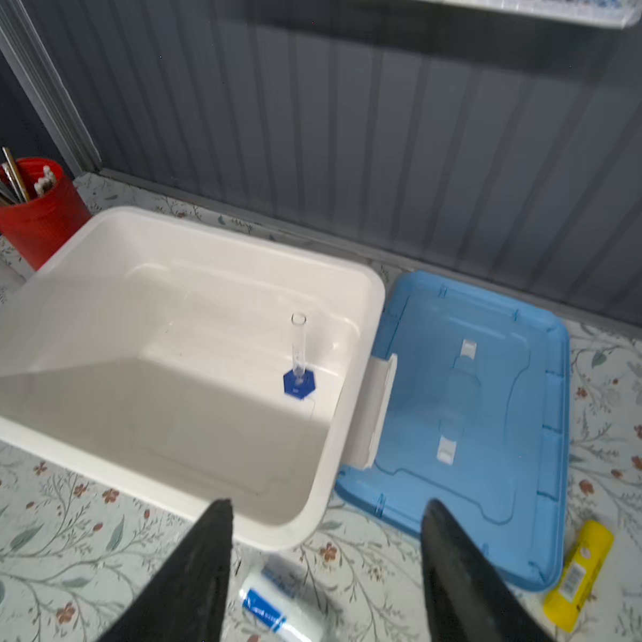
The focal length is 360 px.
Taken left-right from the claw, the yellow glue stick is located 21.3 cm right.
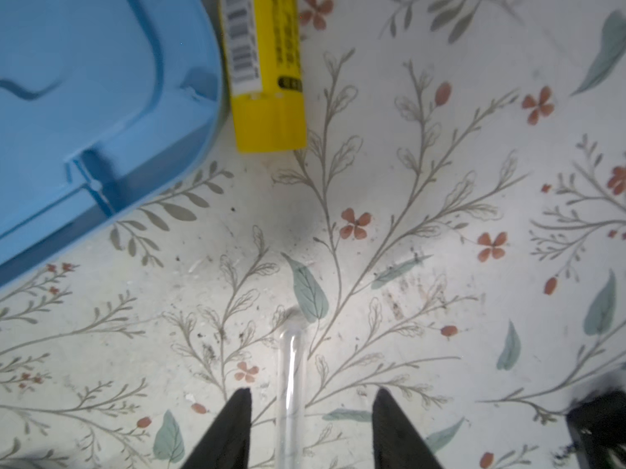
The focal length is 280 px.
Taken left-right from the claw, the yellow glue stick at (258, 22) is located 1.4 cm left.
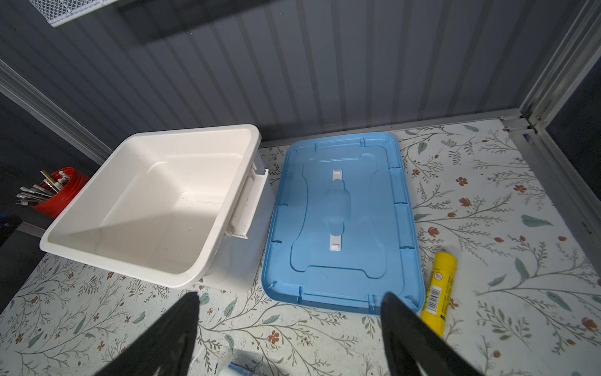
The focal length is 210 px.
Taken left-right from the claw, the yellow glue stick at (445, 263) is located 21.5 cm right.
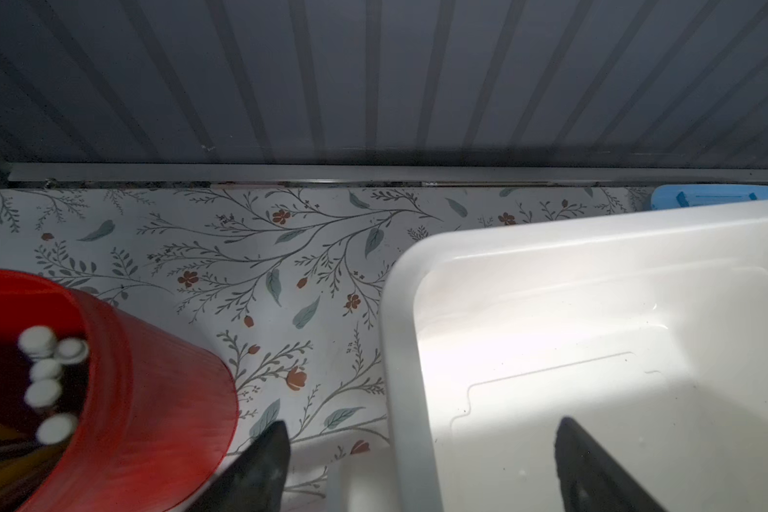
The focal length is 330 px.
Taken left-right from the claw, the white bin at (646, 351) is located 21.0 cm right.
